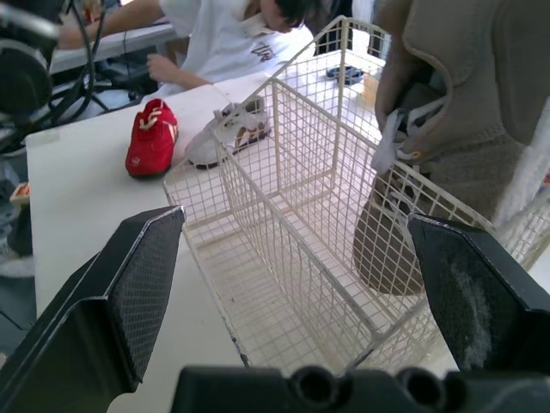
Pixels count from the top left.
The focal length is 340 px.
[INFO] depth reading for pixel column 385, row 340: 16.5cm.
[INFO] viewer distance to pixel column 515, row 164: 16.9cm.
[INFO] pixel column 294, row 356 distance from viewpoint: 31.0cm.
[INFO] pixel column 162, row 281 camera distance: 8.4cm.
